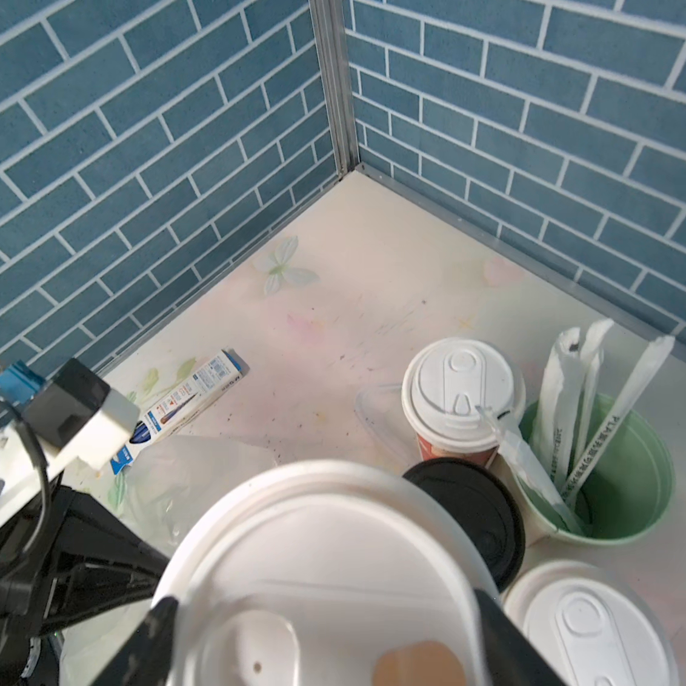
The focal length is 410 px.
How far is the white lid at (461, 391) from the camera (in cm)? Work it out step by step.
Physical span ≈ 8.5 cm
Edge pixels: (425, 439), (494, 348)
Apparent span = √((494 - 425)² + (439 - 348)²) = 114 px
Distance from the camera = focal length · physical span / apparent span = 410 · 8.5 / 114 = 30.6 cm
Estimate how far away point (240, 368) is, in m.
0.574
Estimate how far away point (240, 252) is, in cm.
73.9
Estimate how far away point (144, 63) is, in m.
0.478
